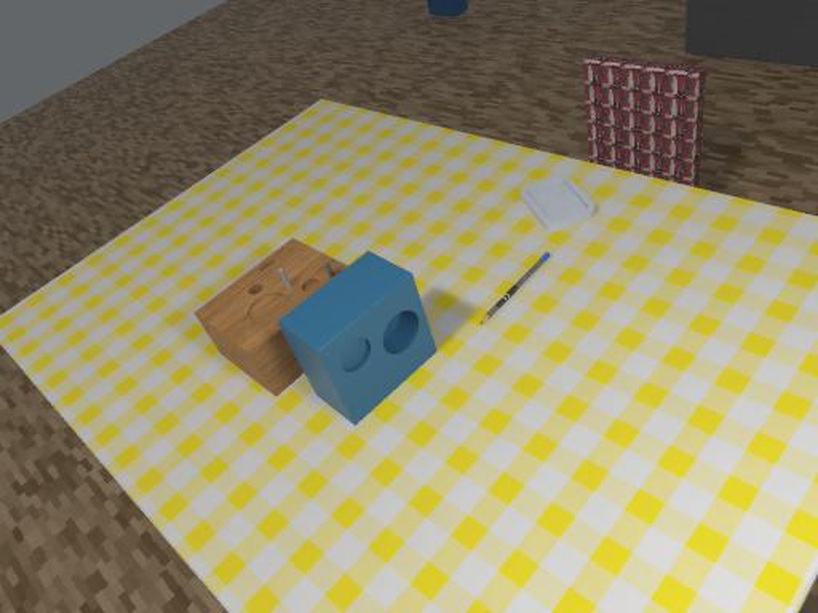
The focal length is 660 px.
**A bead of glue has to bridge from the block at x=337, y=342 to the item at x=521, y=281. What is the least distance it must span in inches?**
2.2 in

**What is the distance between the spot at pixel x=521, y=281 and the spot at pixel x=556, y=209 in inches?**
5.5 in

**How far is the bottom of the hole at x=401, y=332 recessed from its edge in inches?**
1.2 in

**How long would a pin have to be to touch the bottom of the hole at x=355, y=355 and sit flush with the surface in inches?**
0.3 in

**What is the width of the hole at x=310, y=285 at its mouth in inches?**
0.8 in

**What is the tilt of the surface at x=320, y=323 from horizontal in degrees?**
0 degrees

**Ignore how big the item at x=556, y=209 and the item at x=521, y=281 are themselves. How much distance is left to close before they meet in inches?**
1.8 in

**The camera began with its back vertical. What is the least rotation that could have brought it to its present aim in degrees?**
42 degrees

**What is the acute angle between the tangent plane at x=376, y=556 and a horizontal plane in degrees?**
0 degrees

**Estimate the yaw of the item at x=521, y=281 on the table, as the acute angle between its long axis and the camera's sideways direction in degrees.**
47 degrees

